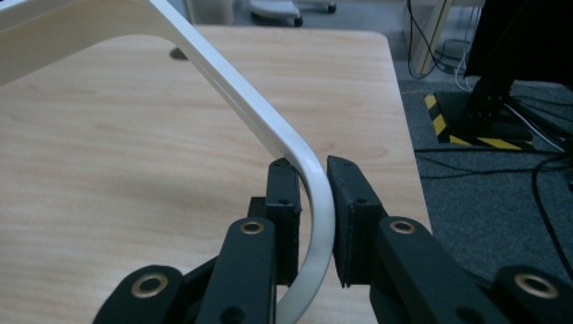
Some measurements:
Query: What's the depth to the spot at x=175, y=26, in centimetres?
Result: 11.3cm
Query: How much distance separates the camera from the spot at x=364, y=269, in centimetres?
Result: 7.9cm
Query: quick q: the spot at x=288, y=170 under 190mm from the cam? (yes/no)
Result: yes
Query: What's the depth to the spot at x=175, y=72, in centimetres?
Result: 33.4cm
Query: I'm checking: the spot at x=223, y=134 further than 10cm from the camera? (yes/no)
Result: yes
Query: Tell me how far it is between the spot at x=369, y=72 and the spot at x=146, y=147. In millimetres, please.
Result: 238mm
